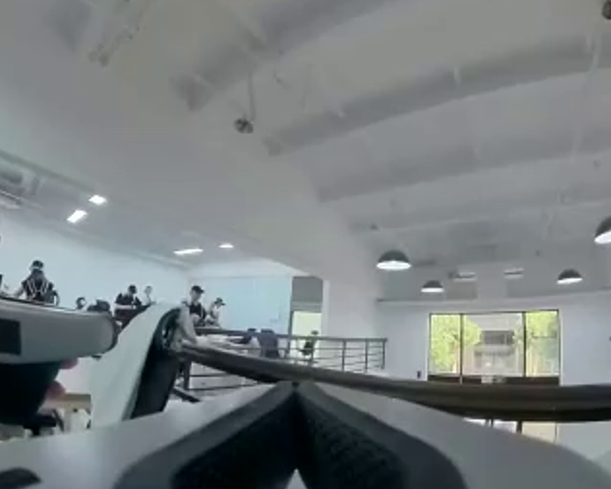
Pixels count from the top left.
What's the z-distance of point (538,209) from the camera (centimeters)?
421.4cm

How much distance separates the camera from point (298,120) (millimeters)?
3781mm

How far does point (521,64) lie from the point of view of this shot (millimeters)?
2410mm

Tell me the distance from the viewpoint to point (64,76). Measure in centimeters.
215.9cm

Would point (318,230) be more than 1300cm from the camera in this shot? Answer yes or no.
no

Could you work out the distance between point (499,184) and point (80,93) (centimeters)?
578.6cm

